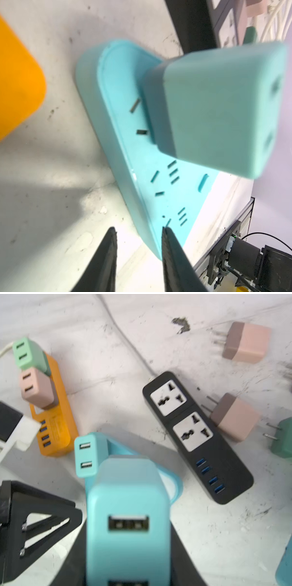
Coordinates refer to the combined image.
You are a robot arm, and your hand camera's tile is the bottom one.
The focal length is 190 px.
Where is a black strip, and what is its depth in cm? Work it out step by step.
Position in the image: (200, 439)
Edges: (178, 451), (213, 424)
Span in pixels = sqrt((213 - 178)^2 + (451 - 424)^2) = 44 px
True span ≈ 5.1 cm
Depth = focal length * true span / span in pixels = 190 * 5.1 / 44 = 22.0 cm
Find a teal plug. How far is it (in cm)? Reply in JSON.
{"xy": [127, 502], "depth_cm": 5.7}
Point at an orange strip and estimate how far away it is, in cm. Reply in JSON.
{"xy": [63, 415], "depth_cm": 27.2}
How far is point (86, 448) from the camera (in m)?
0.196
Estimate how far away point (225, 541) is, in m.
0.220
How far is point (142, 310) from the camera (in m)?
0.320
